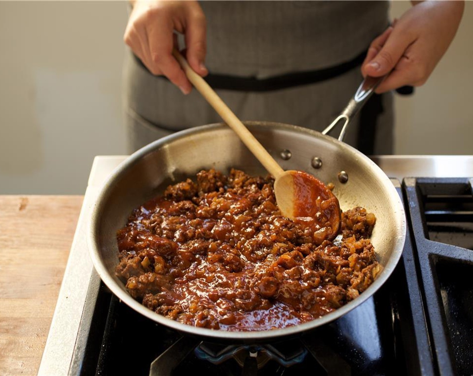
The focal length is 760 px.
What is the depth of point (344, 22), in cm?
93.2
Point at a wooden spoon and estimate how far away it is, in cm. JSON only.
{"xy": [286, 182], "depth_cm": 75.1}
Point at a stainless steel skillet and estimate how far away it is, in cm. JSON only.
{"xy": [236, 154], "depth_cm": 81.8}
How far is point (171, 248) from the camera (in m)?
0.707
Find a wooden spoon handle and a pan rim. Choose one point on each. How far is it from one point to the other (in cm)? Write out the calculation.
Wooden spoon handle: at (230, 118), depth ≈ 77.9 cm
Pan rim: at (233, 334), depth ≈ 58.0 cm
Offset in the image plane ≈ 18.5 cm
Depth offset = 77.9 - 58.0 = 19.9 cm
Straight-line distance = √(offset in the image plane² + depth offset²) = √(18.5² + 19.9²) = 27.2 cm
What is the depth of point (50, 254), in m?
0.750
